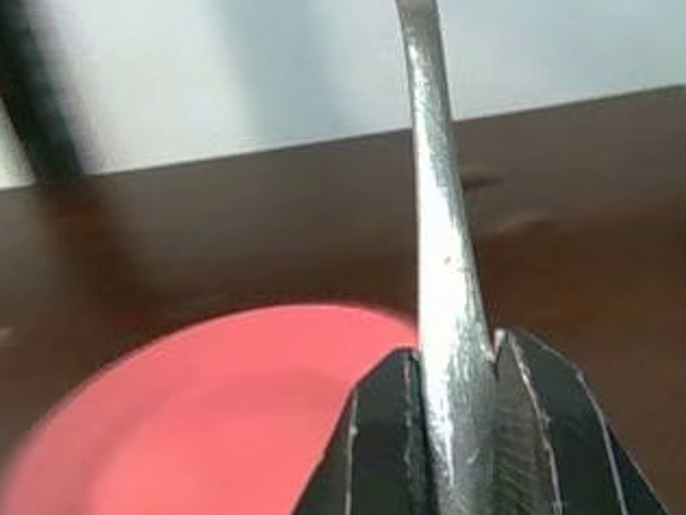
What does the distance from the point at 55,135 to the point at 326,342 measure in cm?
55.7

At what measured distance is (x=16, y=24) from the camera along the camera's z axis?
0.854m

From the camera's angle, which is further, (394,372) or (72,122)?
(72,122)

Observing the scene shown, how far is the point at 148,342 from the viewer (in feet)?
1.657

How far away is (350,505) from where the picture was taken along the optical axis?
0.247 ft

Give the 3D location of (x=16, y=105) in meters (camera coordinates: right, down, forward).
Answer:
(-0.314, -0.147, 0.862)

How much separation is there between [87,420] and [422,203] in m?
0.356

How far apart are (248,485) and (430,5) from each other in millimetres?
287

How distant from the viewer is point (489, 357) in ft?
0.323

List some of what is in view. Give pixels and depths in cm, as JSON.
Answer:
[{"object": "round pink plate", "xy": [194, 474], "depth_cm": 39.6}, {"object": "spoon", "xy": [435, 168], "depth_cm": 11.5}]

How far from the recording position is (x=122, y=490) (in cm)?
39.4

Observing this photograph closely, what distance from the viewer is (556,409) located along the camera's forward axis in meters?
0.083

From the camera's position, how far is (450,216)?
0.366 feet

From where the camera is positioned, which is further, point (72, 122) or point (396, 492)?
point (72, 122)

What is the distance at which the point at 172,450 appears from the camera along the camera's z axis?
0.412 metres

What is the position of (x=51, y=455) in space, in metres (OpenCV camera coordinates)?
(-0.134, 0.091, 0.412)

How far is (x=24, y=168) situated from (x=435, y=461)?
0.871m
